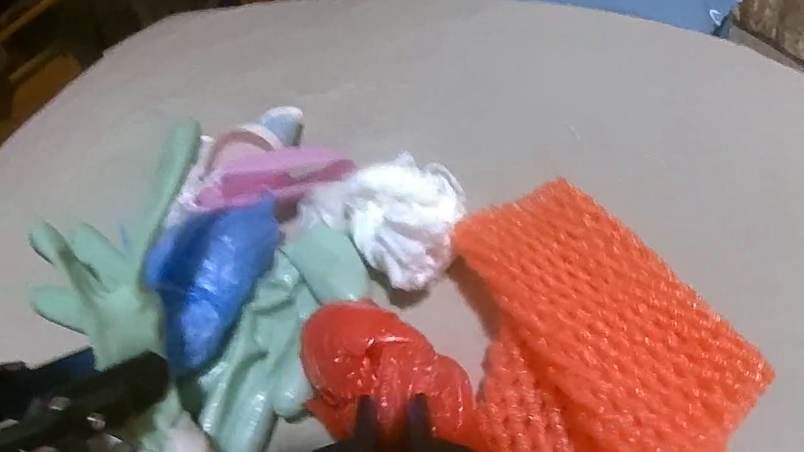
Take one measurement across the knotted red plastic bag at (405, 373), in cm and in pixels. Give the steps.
Real size ≈ 5.5 cm
Edges: (303, 367), (468, 377)
Apparent size = √((468 − 303)² + (377 − 367)²) = 165 px
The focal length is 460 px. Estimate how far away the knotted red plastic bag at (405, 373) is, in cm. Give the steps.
Distance = focal length × real size ÷ apparent size = 460 × 5.5 ÷ 165 = 15.3 cm
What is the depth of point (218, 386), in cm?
17.3
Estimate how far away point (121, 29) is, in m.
1.01
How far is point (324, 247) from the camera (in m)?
0.20
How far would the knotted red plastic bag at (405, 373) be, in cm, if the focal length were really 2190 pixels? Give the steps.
Distance = focal length × real size ÷ apparent size = 2190 × 5.5 ÷ 165 = 73.0 cm
